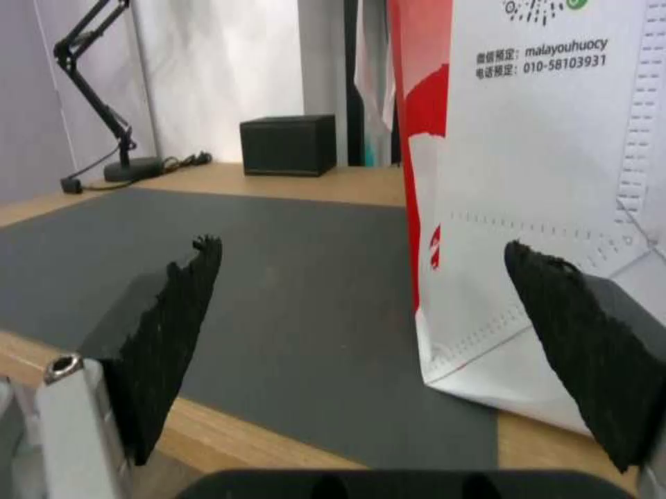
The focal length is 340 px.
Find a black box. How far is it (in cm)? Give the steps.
Location: (288, 145)
Edge pixels: (241, 148), (335, 144)
Size in pixels = √((335 − 241)² + (148 − 144)²) = 94 px
True size ≈ 22.9 cm
Distance = focal length × true size / size in pixels = 340 × 22.9 / 94 = 82.8 cm
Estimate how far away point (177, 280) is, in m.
0.095
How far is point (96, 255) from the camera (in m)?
0.479
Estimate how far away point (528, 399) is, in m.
0.210
